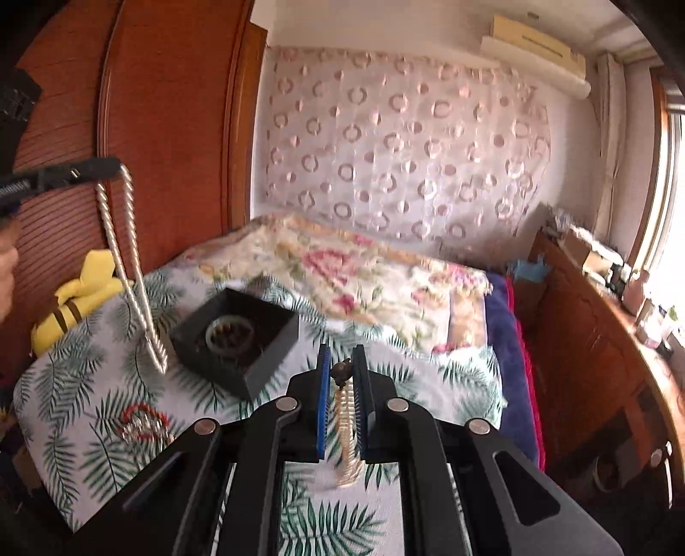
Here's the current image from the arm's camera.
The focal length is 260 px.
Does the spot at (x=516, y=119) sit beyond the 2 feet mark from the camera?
Yes.

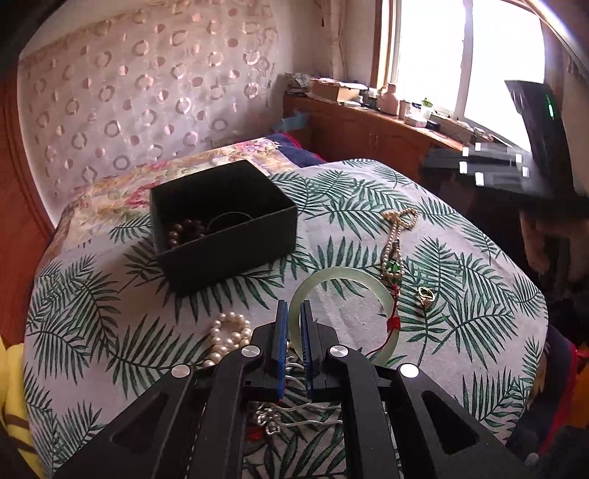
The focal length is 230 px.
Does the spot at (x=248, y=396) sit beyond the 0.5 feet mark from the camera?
No.

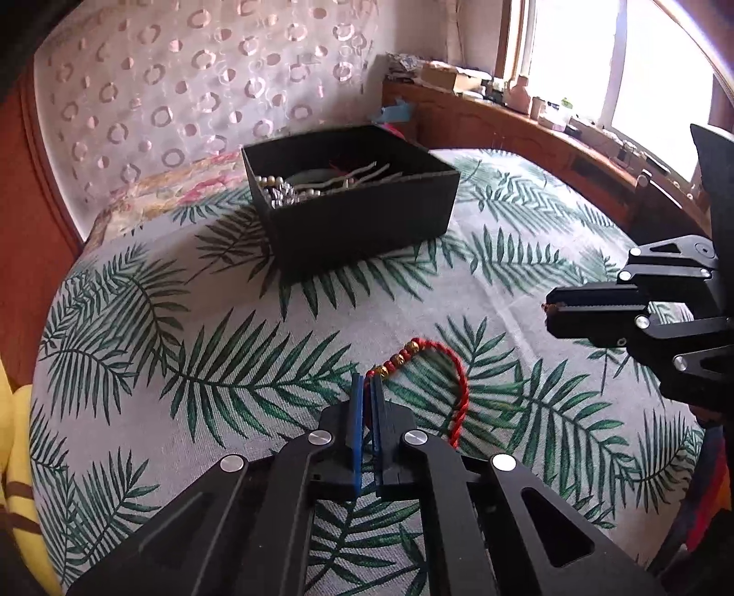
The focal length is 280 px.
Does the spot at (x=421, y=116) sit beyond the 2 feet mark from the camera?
Yes.

